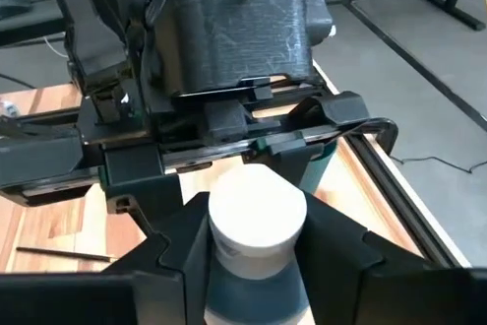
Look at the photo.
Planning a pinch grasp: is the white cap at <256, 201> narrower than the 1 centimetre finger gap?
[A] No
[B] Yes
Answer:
[A] No
